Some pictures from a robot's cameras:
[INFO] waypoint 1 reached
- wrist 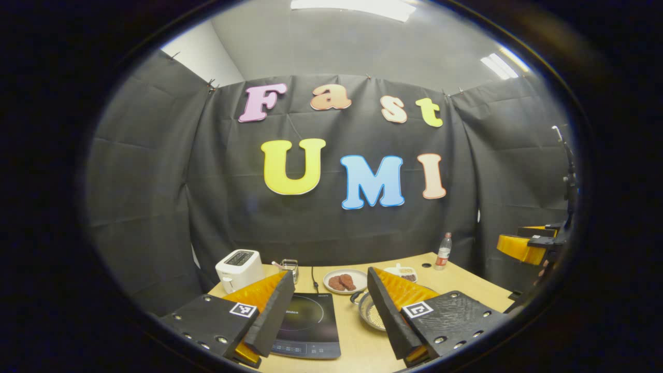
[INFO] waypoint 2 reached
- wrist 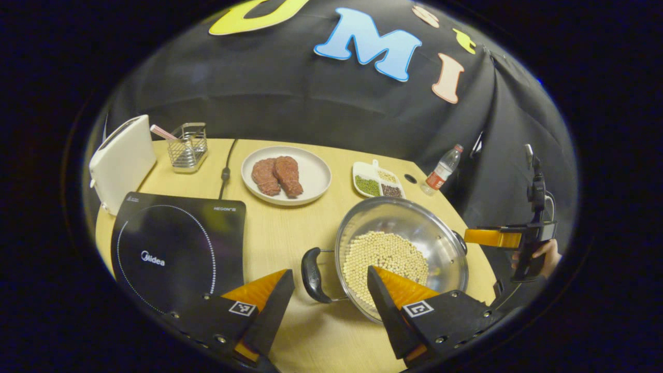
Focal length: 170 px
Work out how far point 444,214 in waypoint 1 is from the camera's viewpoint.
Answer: ~90.4cm.
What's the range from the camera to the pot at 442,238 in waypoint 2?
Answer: ~27.7cm.
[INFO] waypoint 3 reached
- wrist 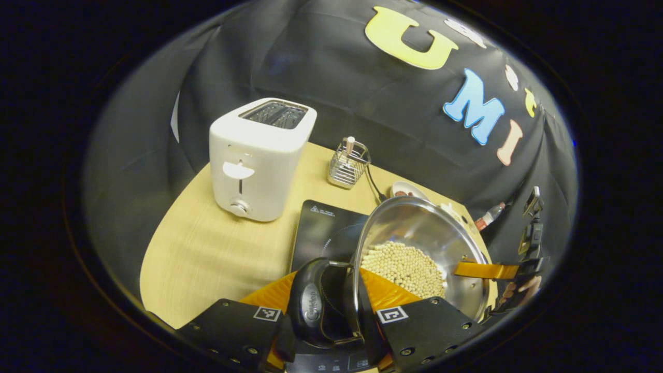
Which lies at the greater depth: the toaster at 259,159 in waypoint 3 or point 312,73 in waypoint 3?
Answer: Point 312,73 in waypoint 3.
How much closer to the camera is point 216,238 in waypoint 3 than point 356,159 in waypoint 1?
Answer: 65.5cm.
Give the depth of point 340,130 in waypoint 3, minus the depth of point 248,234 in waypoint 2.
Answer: 27.1cm.
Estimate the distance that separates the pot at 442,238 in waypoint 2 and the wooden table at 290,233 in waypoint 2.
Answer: ~30.5cm.
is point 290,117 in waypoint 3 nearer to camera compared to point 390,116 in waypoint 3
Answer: Yes.
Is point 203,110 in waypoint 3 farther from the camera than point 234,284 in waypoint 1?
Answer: No.
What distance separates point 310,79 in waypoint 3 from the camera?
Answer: ~38.1cm.
